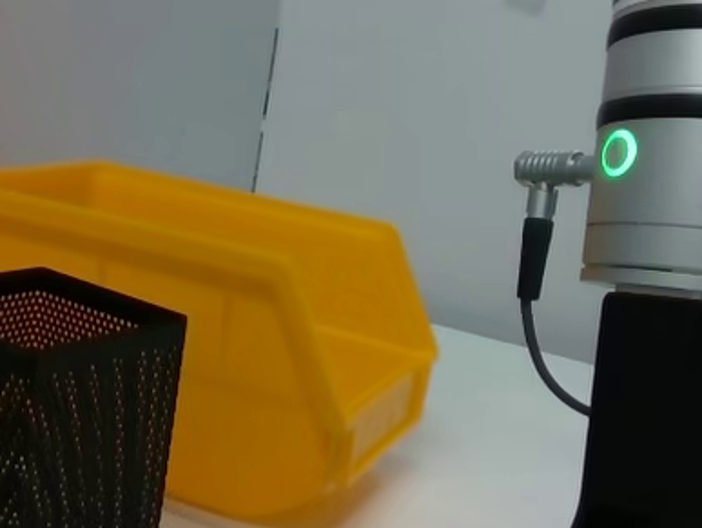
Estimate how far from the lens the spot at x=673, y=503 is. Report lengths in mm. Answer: 276
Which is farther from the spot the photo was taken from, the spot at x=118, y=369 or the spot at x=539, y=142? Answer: spot at x=539, y=142
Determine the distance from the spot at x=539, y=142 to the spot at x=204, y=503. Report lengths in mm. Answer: 514
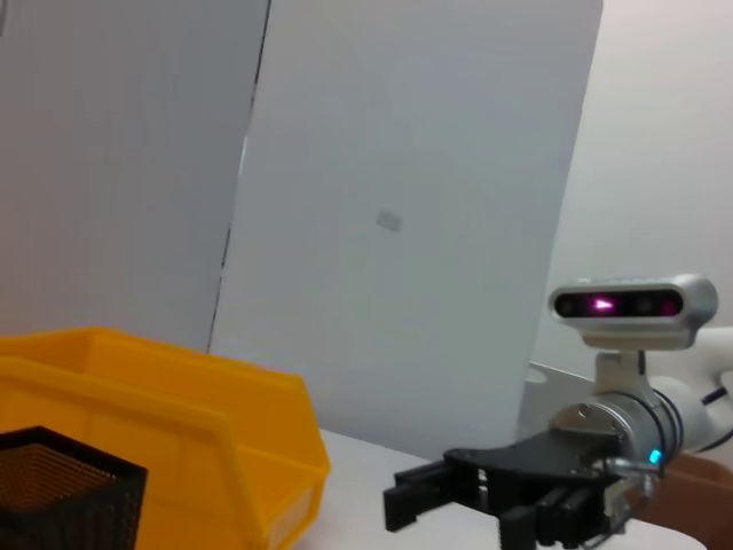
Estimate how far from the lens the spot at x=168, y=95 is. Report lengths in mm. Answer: 707
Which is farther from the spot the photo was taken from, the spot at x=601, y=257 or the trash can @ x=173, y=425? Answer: spot at x=601, y=257
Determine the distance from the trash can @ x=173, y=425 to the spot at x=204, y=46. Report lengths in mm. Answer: 484
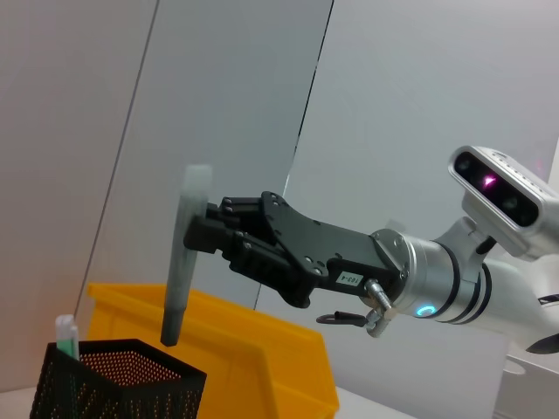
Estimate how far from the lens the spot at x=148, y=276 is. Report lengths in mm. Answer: 653
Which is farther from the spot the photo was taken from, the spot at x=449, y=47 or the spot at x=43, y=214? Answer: spot at x=449, y=47
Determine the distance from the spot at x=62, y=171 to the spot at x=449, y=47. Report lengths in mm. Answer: 668
